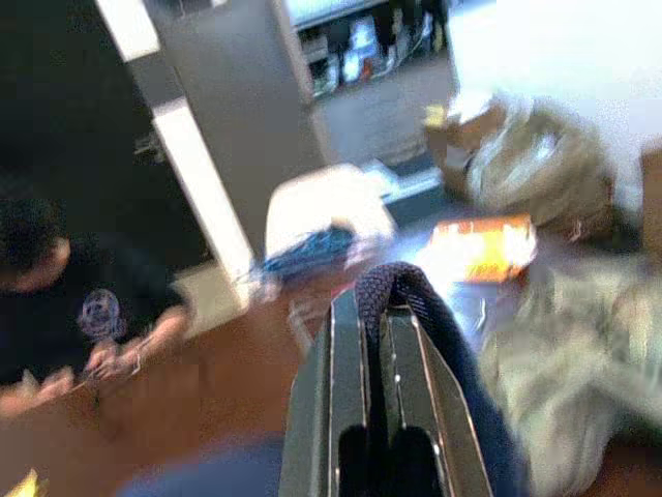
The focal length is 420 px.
depth from camera for the navy garment at column 398, row 283
4.1 inches
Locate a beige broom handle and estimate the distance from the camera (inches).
beige broom handle not visible
